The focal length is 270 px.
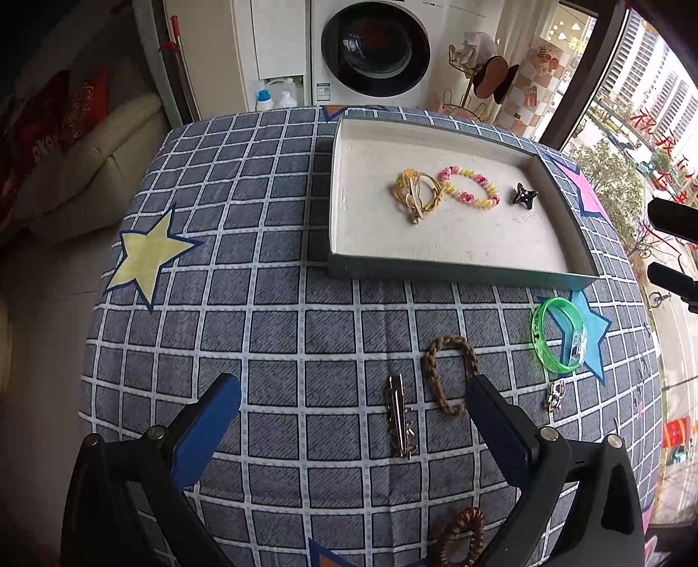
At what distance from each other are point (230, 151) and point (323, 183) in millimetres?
148

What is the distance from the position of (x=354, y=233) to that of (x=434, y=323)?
10.6 cm

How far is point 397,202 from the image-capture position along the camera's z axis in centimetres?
25.5

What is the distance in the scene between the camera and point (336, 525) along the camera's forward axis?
0.464 feet

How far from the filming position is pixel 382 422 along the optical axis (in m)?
0.175

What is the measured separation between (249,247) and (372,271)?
0.114m

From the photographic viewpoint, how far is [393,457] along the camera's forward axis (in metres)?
0.166

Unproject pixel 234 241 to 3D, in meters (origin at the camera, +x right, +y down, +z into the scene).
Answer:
(-0.109, -0.053, 0.231)

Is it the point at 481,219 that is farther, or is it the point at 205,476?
the point at 481,219

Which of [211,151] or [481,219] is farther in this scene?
[211,151]

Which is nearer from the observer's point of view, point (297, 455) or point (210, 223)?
point (297, 455)

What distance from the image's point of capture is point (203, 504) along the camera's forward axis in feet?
0.448

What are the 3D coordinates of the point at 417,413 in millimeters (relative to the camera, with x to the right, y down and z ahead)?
(48, 84, 180)

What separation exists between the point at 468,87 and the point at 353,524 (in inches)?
61.47

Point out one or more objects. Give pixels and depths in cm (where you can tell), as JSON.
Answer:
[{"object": "yellow hair tie", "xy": [415, 194]}, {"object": "washing machine", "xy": [371, 52]}, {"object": "green bangle", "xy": [559, 334]}, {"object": "metal hair clip", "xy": [399, 417], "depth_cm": 17.3}, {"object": "pink-and-yellow bead bracelet", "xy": [469, 188]}, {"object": "shallow tray", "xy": [458, 268], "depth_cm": 19.8}]

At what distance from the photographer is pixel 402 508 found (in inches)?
5.85

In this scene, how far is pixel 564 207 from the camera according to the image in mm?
250

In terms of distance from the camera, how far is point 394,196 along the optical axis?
25.9cm
